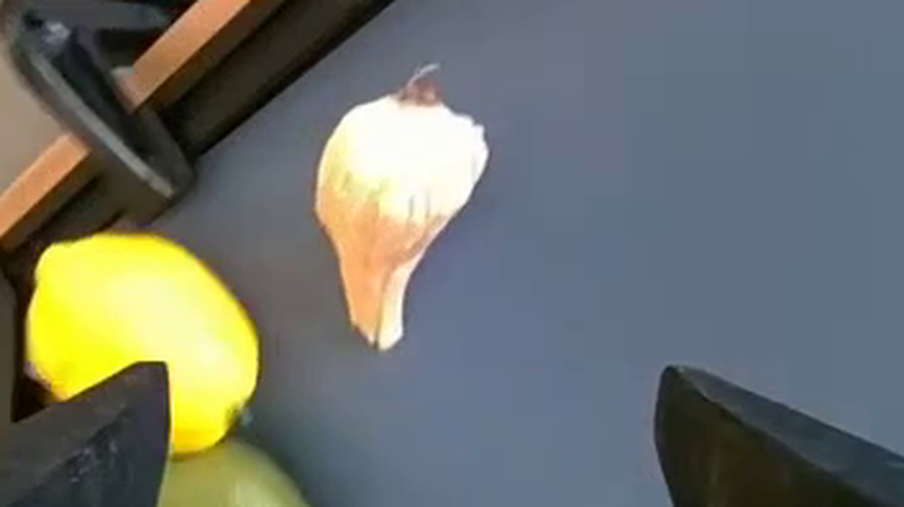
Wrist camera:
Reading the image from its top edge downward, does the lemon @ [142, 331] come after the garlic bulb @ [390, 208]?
yes
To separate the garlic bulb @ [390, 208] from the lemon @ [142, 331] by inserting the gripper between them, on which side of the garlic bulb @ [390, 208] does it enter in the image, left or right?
left
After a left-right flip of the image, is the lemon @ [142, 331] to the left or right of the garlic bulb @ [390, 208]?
right
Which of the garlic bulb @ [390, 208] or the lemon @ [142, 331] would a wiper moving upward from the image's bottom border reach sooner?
the lemon
